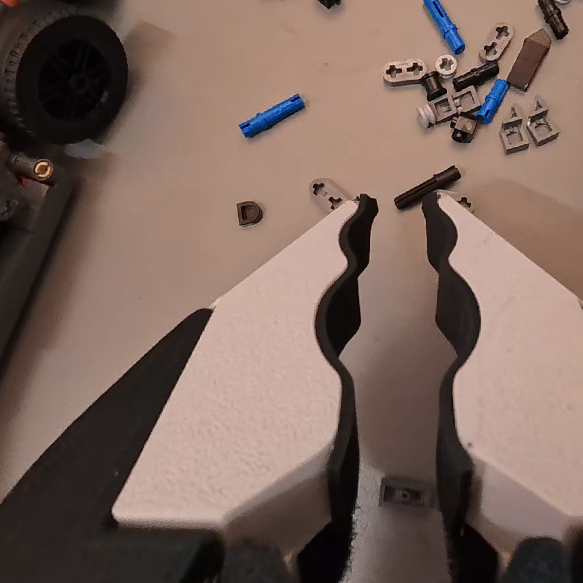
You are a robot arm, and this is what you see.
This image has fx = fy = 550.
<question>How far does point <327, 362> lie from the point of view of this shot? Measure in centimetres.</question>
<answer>8.5 centimetres.</answer>
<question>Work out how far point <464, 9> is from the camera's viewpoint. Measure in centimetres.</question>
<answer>18.1 centimetres.</answer>
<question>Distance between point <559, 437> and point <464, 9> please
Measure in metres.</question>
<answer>0.168 metres.</answer>
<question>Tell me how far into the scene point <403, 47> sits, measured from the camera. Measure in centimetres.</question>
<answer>18.5 centimetres.</answer>
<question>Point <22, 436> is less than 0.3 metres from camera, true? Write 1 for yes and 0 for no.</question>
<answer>1</answer>
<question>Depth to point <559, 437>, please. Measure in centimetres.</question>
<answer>6.7 centimetres.</answer>
